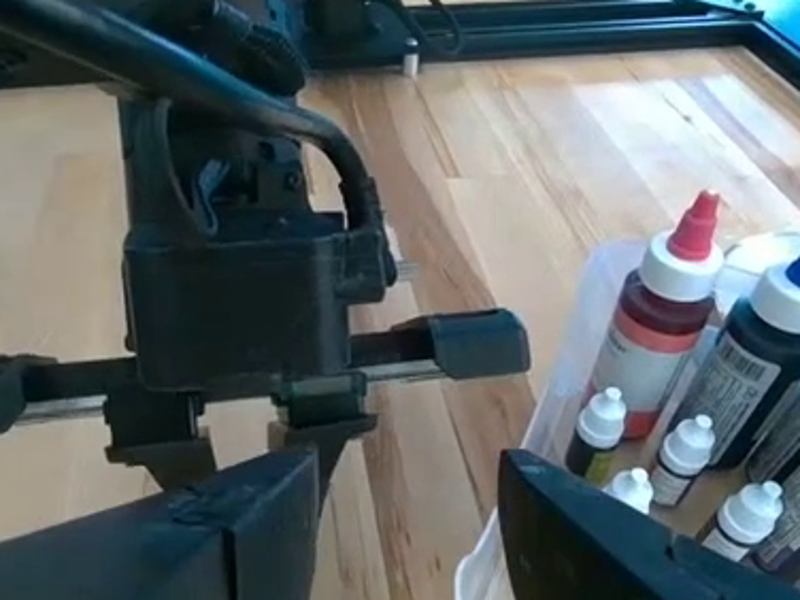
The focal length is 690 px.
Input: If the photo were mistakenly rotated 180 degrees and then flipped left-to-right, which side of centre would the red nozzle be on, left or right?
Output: right
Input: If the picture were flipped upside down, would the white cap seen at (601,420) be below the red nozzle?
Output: no
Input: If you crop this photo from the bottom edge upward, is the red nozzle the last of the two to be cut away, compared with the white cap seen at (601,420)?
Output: yes
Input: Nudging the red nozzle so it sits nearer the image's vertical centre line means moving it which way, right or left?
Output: left
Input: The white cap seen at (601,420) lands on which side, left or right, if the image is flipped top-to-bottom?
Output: right
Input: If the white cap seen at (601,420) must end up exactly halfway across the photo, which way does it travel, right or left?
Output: left
